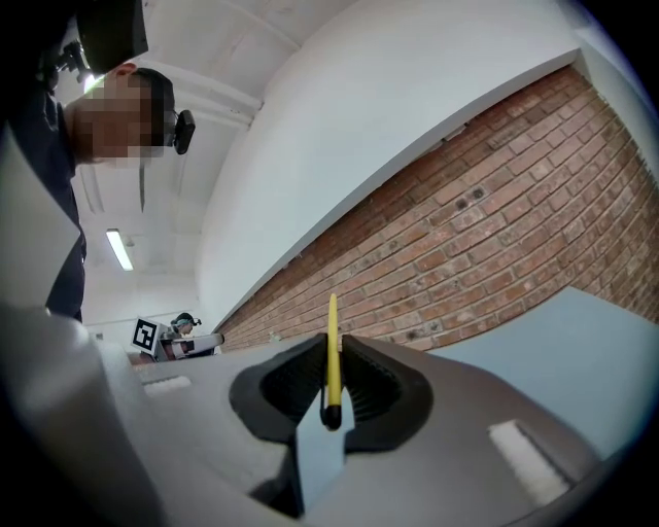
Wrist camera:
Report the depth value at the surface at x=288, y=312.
Roughly 1002 mm.

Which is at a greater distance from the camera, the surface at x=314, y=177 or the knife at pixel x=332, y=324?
The surface at x=314, y=177.

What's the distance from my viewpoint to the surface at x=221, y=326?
Depth: 2247 mm.

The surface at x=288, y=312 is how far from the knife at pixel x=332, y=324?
Around 979 mm.

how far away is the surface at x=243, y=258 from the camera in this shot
I'd estimate 1088 mm.

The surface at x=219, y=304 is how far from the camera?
I'd estimate 1665 mm.

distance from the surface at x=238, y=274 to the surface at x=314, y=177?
Around 1009 mm, point to point.

